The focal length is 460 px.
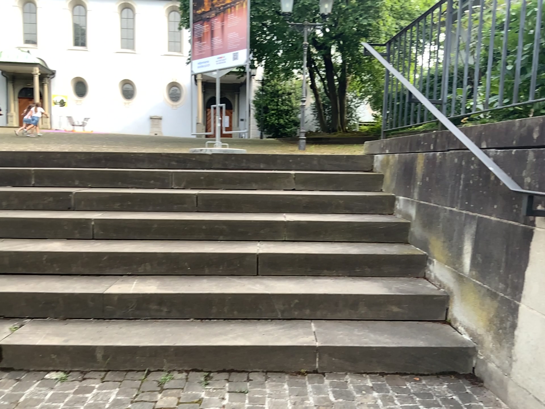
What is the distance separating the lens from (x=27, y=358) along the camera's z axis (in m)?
2.16

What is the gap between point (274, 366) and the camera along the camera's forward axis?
213 cm

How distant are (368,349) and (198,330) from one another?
0.85 meters

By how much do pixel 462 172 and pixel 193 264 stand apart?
62.1 inches

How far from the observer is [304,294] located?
2447 mm

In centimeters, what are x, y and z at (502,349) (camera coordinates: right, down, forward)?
(98, 61, 191)

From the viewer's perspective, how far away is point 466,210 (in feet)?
7.44

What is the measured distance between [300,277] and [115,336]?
1027 millimetres

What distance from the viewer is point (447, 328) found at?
2318 millimetres

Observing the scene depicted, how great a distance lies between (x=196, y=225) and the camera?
3.10m

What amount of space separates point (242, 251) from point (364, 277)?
0.75 m

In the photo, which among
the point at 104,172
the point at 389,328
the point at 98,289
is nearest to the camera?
the point at 389,328

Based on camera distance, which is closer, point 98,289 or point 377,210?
point 98,289

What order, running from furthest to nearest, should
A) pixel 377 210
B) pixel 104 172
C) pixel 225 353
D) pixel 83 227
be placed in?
pixel 104 172 > pixel 377 210 > pixel 83 227 > pixel 225 353

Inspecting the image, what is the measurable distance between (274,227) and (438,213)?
3.48ft

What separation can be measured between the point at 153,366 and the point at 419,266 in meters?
1.60

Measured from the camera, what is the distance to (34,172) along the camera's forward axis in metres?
3.85

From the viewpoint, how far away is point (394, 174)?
3.37m

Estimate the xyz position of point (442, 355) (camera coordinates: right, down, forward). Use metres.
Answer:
(0.82, 0.71, 2.13)

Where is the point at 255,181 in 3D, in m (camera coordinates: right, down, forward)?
(-0.10, -0.19, 3.68)

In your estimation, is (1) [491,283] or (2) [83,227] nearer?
(1) [491,283]

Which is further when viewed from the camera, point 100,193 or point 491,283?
point 100,193

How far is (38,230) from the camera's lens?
308 cm
